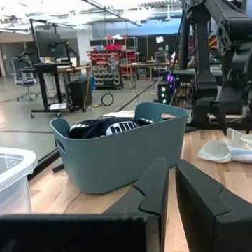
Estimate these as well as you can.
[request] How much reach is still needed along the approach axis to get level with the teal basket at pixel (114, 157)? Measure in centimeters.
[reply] Ignoring sideways offset, the teal basket at pixel (114, 157) is ahead of the fingertips along the tool axis by 22.2 centimeters.
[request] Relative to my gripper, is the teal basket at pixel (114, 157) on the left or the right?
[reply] To line up with the teal basket at pixel (114, 157), the gripper must shift left.
